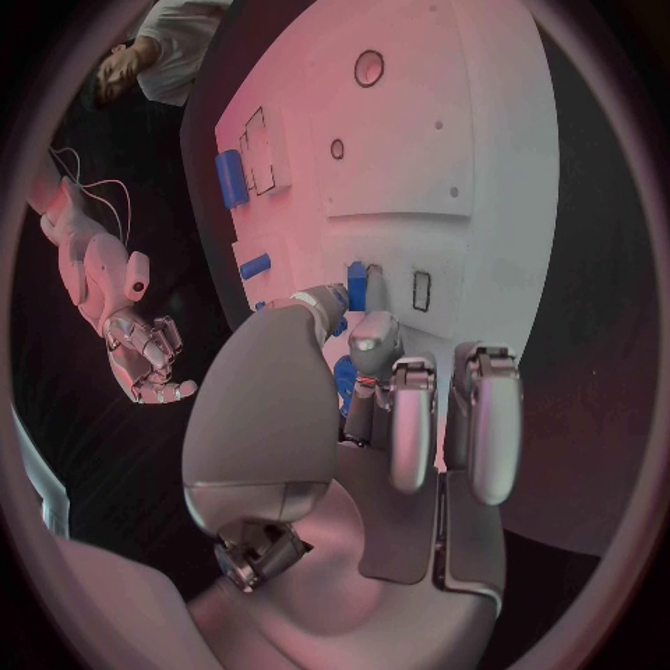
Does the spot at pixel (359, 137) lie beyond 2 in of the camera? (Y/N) Y
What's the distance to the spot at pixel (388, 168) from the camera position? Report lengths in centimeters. 9.7 cm
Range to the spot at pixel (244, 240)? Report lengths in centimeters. 23.2 cm
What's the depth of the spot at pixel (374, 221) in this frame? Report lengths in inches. 4.9 in
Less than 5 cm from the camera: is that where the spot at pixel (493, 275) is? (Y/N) N
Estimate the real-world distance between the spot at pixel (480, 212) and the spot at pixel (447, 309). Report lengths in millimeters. 55 mm
